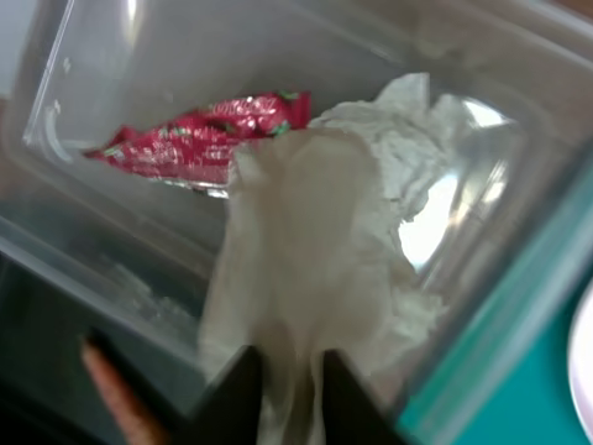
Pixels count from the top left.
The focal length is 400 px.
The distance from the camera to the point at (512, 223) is 9 inches.
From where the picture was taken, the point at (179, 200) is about 11 inches away.
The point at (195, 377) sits 11 inches from the camera.
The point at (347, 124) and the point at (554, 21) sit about 5 inches from each other.
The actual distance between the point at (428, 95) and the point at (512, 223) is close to 4 inches.
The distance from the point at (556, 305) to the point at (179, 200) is 10 inches.
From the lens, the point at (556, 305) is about 9 inches away.
